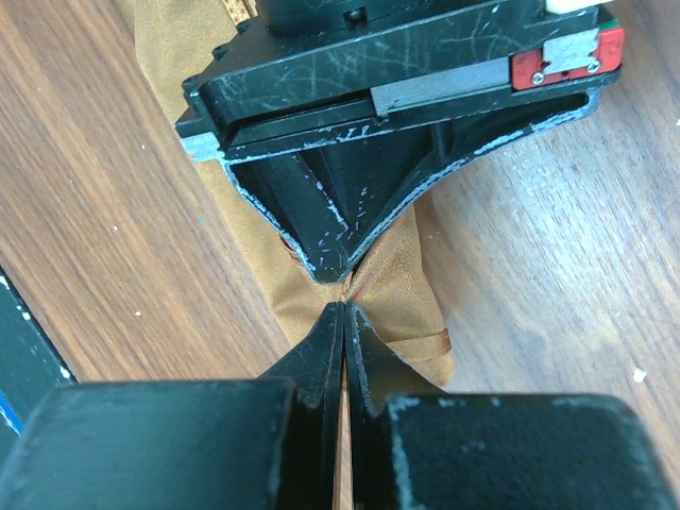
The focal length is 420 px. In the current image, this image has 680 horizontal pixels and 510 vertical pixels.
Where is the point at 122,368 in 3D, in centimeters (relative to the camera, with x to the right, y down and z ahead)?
(-13.5, 6.4, 24.7)

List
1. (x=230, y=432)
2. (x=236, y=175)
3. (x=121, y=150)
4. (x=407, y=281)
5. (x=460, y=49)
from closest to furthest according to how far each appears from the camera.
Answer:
(x=230, y=432)
(x=460, y=49)
(x=236, y=175)
(x=407, y=281)
(x=121, y=150)

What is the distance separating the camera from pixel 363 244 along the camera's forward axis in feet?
0.486

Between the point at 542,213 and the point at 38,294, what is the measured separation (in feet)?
0.920

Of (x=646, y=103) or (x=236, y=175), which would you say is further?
(x=646, y=103)

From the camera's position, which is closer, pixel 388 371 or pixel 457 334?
pixel 388 371

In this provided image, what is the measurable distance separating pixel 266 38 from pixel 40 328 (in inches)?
9.73

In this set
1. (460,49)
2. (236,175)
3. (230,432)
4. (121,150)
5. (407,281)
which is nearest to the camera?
(230,432)

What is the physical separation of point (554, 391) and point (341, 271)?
0.123m

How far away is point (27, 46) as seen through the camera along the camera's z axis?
20.9cm

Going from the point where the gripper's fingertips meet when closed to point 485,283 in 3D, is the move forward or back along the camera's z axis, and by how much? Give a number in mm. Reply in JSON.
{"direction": "forward", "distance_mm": 36}

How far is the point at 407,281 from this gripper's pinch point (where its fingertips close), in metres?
0.026

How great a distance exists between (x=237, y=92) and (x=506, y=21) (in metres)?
0.057

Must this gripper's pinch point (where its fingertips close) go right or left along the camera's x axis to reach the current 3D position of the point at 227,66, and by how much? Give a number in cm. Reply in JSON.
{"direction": "left", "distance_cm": 2.6}

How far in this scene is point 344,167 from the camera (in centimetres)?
12.7

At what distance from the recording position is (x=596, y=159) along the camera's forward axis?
6.44 inches

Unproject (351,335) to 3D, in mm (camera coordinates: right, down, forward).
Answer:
(1, 19, 110)

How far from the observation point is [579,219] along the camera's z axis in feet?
0.558

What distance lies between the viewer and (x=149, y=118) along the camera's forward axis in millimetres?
204

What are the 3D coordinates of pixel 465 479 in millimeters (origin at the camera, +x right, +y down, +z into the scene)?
(8, 15, 29)

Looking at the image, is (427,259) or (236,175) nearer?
(236,175)

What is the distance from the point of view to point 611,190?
0.165 m

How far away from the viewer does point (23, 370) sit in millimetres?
264

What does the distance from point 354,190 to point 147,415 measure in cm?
10.8

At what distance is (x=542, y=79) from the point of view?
86 mm

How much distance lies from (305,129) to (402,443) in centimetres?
8.8

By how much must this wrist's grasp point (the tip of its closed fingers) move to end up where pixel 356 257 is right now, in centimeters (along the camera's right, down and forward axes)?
(0.4, -1.9, 0.2)
